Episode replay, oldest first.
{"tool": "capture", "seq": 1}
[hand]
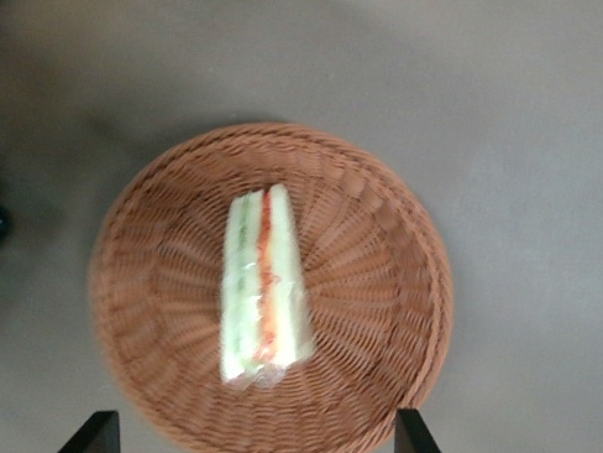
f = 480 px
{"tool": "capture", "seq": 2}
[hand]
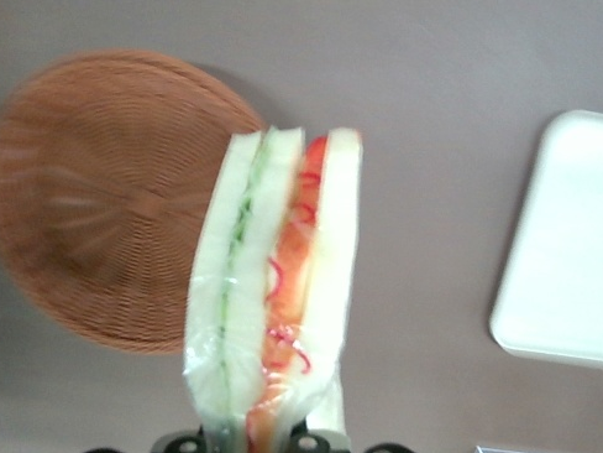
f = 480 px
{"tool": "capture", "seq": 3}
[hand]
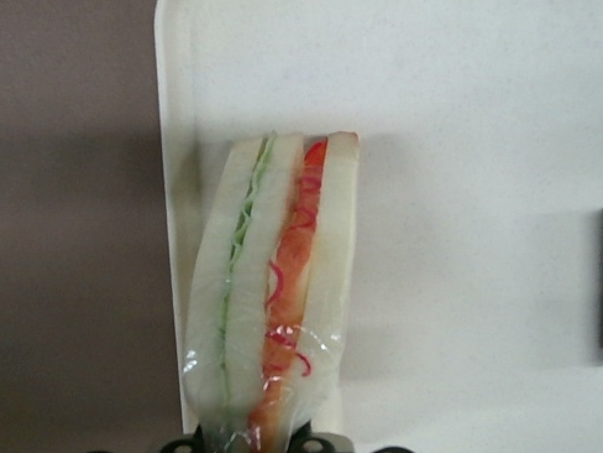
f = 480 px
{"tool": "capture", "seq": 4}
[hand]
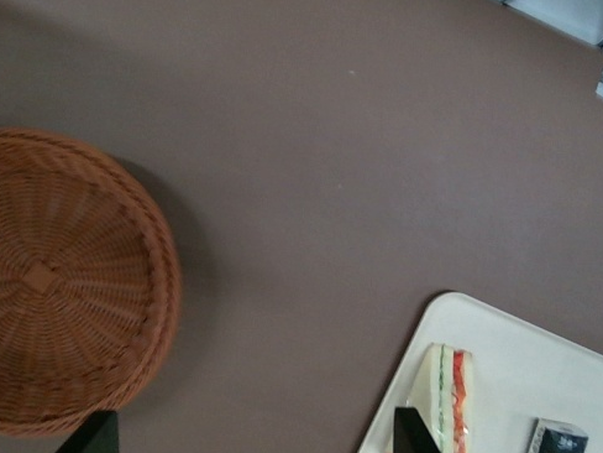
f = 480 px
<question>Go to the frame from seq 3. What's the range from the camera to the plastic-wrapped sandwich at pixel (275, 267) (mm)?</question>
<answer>143 mm</answer>
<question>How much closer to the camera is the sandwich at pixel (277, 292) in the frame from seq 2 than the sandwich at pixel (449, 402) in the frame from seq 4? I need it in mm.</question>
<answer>351 mm</answer>
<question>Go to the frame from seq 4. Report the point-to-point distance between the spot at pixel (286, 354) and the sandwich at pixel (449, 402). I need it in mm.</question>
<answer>179 mm</answer>
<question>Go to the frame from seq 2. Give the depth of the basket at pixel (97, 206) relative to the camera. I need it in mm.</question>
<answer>499 mm</answer>
